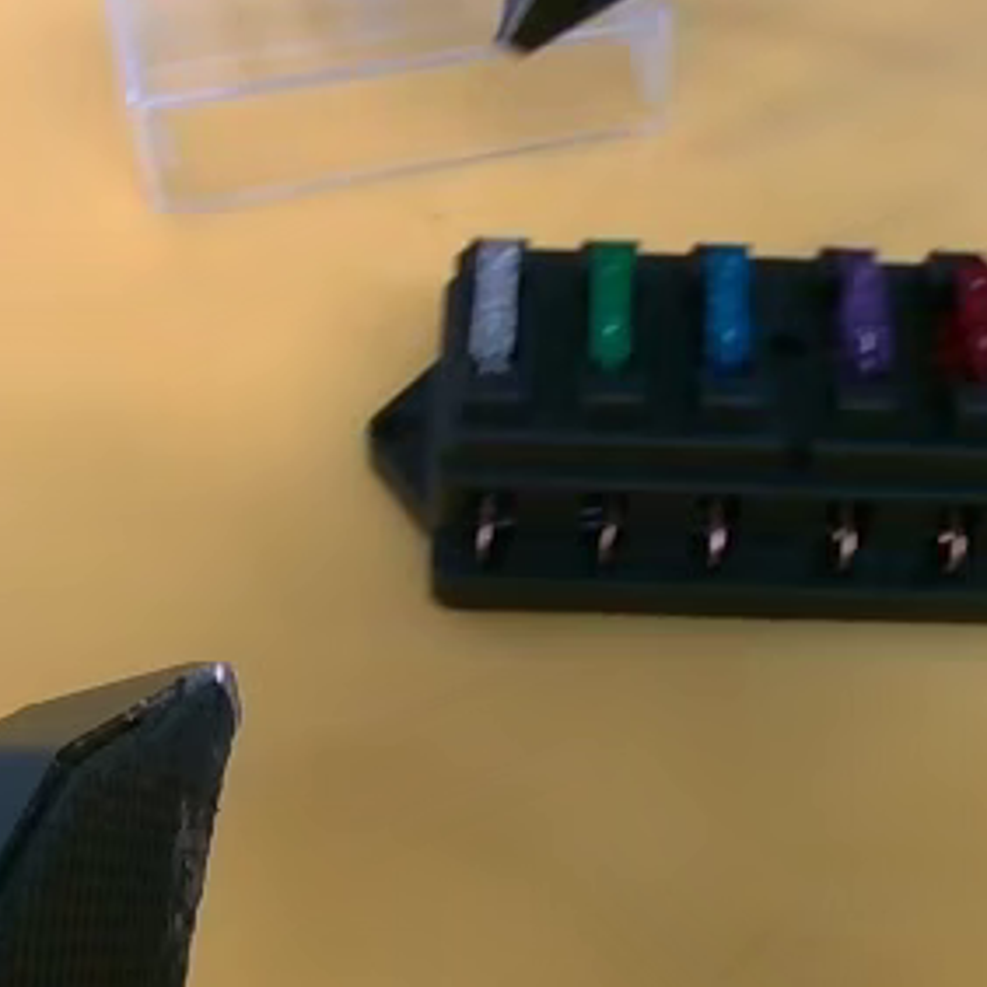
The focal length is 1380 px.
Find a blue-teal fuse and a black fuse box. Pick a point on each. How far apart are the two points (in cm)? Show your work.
Blue-teal fuse: pixel (726, 271), depth ≈ 19.4 cm
Black fuse box: pixel (680, 467), depth ≈ 18.8 cm
Offset in the image plane ≈ 2.9 cm
Depth offset = 19.4 − 18.8 = 0.6 cm
Total distance = √(offset in the image plane² + depth offset²) = √(2.9² + 0.6²) = 3.0 cm
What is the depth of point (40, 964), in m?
0.068
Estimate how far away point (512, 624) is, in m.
0.208
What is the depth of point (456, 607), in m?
0.205
